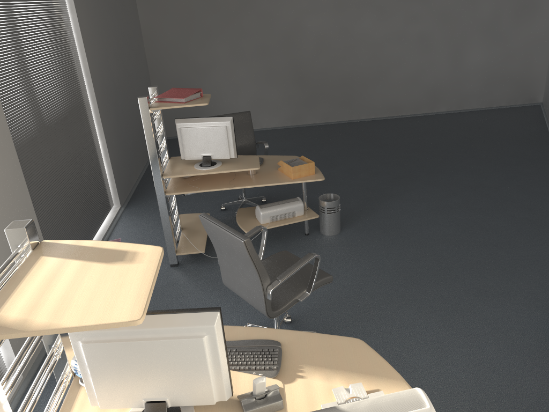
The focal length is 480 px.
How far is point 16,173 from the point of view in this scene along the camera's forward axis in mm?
3315

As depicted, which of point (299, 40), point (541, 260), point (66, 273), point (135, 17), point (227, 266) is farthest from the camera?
point (299, 40)

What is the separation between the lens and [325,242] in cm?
461

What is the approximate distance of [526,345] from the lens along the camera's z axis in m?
3.12

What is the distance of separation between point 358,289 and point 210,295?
1.21 metres

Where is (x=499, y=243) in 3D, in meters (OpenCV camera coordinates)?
(2.06, 0.34, 4.34)

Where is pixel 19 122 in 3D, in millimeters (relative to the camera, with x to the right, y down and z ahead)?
(-1917, -631, 3575)

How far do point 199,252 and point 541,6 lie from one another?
24.4ft

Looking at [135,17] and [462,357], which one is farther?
[135,17]

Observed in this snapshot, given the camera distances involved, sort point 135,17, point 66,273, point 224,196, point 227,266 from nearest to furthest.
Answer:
1. point 66,273
2. point 227,266
3. point 224,196
4. point 135,17

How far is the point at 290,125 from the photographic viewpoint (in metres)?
8.61

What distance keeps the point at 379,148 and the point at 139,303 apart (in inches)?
244

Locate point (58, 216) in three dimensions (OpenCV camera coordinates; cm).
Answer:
(-186, 9, 410)

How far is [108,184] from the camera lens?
18.2 feet

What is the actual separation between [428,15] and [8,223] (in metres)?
7.31

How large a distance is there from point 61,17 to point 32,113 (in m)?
1.35

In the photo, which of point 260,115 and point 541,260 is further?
point 260,115

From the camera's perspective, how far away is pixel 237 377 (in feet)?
6.06

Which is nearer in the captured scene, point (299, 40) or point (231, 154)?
point (231, 154)

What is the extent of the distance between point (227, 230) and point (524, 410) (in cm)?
194

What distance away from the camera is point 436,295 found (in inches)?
145

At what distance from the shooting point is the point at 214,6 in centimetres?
773

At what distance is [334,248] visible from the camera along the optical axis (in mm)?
4486
